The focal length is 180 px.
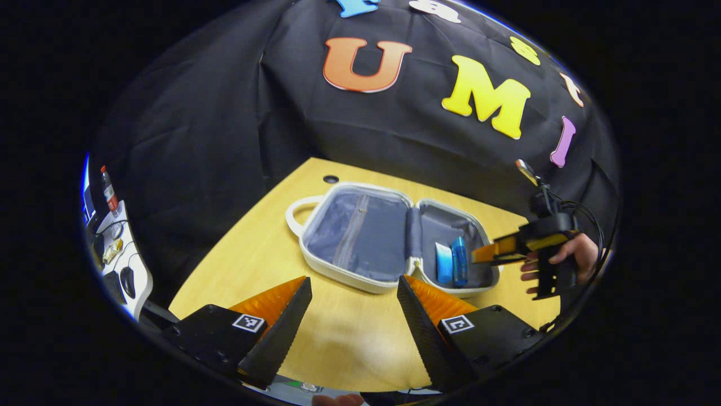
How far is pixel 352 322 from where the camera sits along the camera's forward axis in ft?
0.749

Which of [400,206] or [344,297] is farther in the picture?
[400,206]

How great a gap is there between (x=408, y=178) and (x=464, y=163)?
0.232 m

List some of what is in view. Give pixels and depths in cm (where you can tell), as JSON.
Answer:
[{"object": "wooden table", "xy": [338, 333], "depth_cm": 20.6}, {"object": "computer mouse", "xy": [127, 280]}, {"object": "side desk", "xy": [120, 254]}]

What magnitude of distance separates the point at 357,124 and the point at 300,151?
260mm

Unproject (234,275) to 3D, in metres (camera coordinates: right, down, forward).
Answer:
(-0.224, 0.146, 0.236)

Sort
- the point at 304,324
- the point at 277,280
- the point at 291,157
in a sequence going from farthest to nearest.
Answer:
the point at 291,157 > the point at 277,280 > the point at 304,324

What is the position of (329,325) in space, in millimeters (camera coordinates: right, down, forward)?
(-49, 217, 215)

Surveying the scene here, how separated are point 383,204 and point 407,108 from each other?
37.9 centimetres

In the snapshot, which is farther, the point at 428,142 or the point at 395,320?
the point at 428,142

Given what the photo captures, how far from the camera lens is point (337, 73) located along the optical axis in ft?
1.496

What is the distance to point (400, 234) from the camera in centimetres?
36.5

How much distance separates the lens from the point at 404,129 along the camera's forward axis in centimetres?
55.3

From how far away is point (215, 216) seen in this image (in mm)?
549

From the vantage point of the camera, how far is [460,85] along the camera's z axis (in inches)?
15.87

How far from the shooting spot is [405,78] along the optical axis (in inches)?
17.23

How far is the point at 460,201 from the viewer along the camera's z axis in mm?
632

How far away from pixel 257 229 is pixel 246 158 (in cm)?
40.1
